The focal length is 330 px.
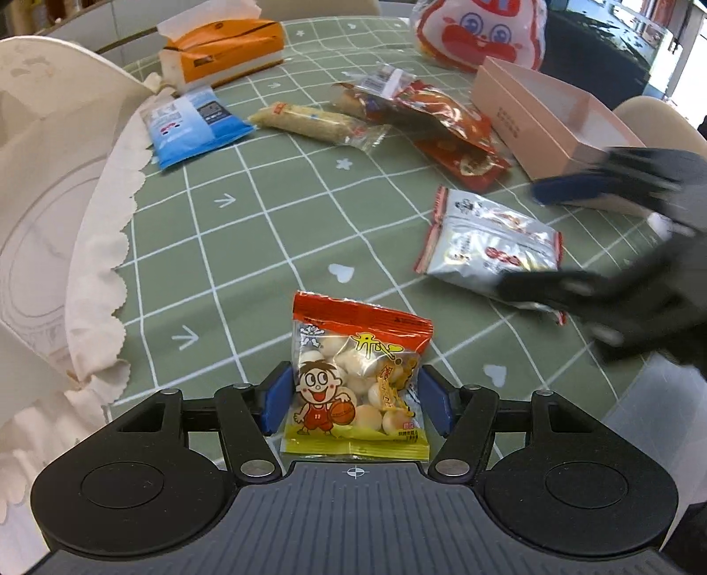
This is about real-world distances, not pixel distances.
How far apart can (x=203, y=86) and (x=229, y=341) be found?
342 mm

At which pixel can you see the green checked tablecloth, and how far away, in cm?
(265, 248), 20.7 cm

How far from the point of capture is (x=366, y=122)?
283 mm

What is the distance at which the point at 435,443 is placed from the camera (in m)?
0.145

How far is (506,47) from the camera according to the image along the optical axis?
14.34 inches

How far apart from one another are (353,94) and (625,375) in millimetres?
345

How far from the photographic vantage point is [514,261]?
7.48 inches

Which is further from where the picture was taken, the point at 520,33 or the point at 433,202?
the point at 520,33

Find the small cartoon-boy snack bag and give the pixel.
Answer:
(358, 376)

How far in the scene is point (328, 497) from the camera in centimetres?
5.1

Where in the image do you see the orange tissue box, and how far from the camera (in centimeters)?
(226, 44), 30.6 centimeters

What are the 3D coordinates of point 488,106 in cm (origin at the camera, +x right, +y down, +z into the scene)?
(15.5, -21.6, 31.9)

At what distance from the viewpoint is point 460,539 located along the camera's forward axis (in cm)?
4.0

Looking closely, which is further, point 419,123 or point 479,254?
point 419,123

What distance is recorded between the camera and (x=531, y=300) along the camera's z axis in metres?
0.137

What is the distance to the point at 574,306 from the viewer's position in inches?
4.53

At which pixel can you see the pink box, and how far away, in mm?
[548,115], 227 mm

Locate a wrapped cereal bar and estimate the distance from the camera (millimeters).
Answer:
(309, 122), 262 millimeters

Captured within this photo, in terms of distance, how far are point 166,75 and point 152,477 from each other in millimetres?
479

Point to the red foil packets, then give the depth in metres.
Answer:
[446, 124], 0.253 metres

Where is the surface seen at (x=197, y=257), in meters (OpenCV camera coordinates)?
(-0.103, -0.023, 0.199)

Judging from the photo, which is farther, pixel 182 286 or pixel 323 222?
pixel 323 222

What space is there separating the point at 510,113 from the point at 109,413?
1.375 ft
